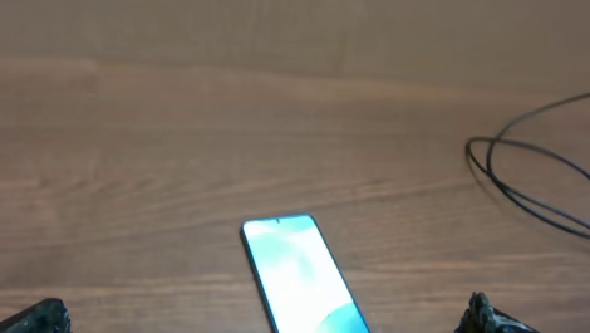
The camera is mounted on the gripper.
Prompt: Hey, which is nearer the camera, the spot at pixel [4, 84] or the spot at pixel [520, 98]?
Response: spot at pixel [4, 84]

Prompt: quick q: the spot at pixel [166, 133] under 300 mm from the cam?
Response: no

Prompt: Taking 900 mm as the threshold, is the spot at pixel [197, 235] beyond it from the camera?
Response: no

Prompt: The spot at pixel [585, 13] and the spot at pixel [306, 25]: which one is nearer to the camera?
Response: spot at pixel [306, 25]

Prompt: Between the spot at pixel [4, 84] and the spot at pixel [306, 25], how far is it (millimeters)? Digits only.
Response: 416

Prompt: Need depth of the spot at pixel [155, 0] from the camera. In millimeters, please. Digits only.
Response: 545

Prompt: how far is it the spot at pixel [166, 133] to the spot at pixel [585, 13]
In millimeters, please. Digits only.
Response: 745

